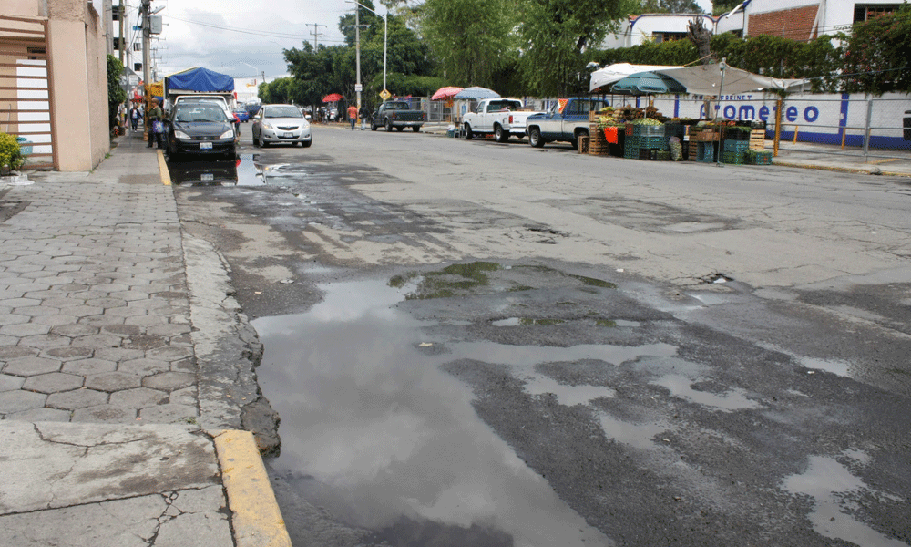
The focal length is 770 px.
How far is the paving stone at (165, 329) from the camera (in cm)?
524.2
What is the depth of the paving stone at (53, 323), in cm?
534.2
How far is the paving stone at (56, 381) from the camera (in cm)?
425.8
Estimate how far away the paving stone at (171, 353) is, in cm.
480.1
